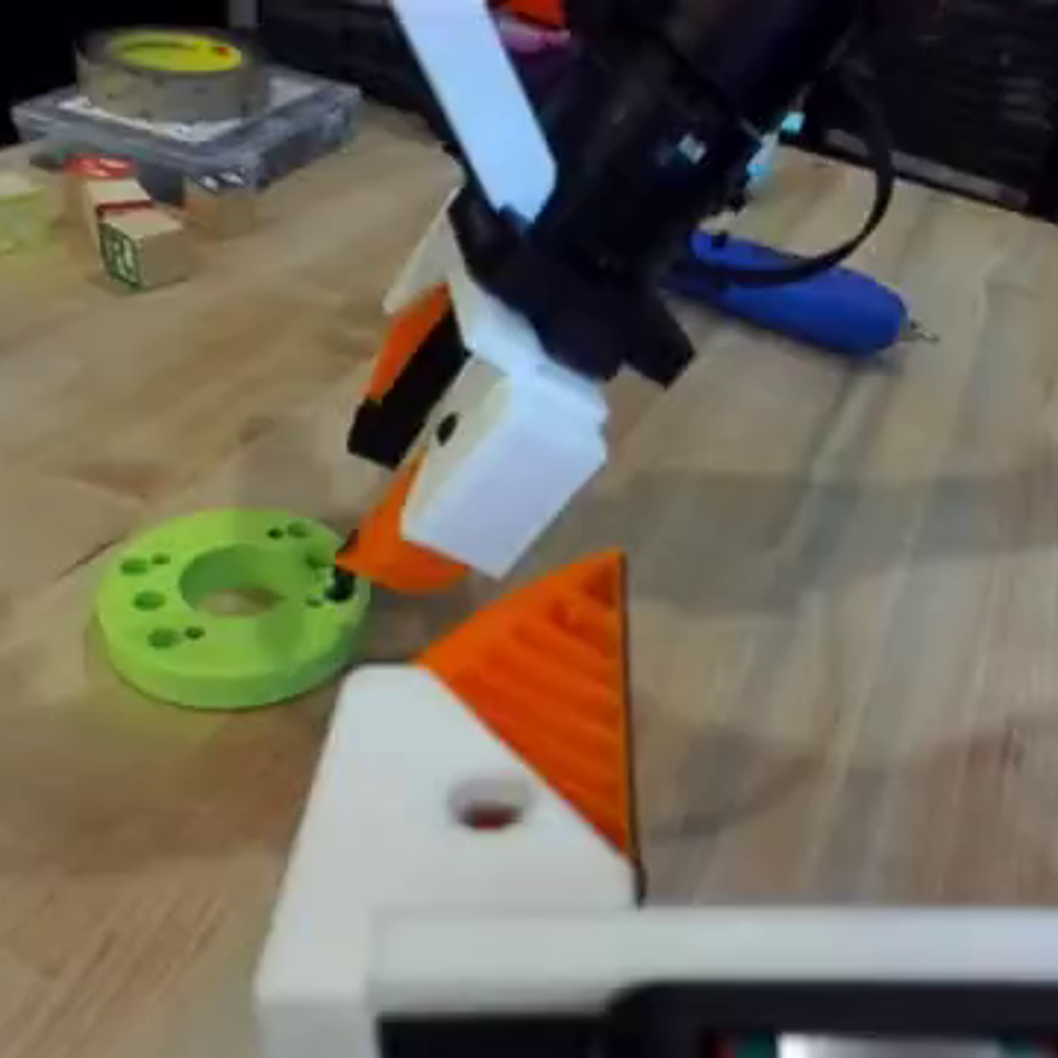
How much jaw opening does the lime-green disc require in metres?
About 0.086 metres.

How far is the tape roll from where the picture was taken in metres?
About 0.641 metres.

